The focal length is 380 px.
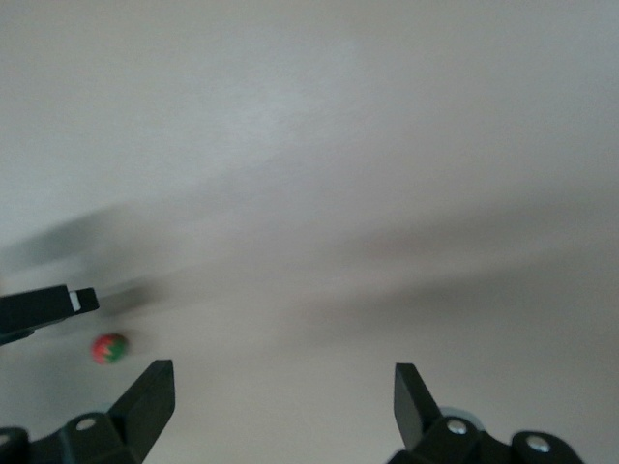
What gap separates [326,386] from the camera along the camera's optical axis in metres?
0.391

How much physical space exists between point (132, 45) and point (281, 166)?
18.5cm

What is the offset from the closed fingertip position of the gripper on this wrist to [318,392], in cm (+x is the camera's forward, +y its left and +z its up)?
(22.9, -1.8, -10.8)

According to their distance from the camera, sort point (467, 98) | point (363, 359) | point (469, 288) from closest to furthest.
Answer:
point (467, 98) < point (469, 288) < point (363, 359)

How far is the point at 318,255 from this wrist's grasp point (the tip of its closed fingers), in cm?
21.0

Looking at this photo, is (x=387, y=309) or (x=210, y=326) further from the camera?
(x=210, y=326)

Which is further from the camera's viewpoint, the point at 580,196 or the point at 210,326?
the point at 210,326

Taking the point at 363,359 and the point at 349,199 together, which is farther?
the point at 363,359

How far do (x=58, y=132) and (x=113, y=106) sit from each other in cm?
6.7

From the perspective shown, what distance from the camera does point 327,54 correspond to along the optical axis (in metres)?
0.339

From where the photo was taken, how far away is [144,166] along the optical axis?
0.374m

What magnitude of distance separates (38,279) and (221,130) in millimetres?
267

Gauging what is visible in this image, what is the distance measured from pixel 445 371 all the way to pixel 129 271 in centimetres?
34.3

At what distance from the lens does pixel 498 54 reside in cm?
32.4

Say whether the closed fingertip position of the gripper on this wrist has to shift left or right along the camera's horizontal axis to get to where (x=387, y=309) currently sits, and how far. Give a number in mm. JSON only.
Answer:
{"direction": "right", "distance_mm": 85}

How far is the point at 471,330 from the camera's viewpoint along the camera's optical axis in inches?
14.34

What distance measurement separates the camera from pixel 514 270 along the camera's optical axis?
0.351 meters

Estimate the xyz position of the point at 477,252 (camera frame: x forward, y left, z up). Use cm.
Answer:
(35.2, -15.6, -1.8)

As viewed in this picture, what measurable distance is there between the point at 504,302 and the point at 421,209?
121 mm

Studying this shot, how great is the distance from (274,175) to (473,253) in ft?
0.668

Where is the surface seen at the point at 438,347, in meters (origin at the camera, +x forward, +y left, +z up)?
(0.371, -0.126, -0.113)

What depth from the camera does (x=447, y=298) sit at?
36.2 cm

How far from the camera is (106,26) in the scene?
35.6 cm

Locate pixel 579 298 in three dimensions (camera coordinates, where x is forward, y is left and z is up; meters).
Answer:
(0.348, -0.252, -0.061)

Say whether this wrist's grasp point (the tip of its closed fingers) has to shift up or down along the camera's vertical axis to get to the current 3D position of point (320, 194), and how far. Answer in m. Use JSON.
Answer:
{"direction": "up", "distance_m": 0.097}

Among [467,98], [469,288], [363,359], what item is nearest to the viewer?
[467,98]

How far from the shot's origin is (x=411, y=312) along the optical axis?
368 millimetres
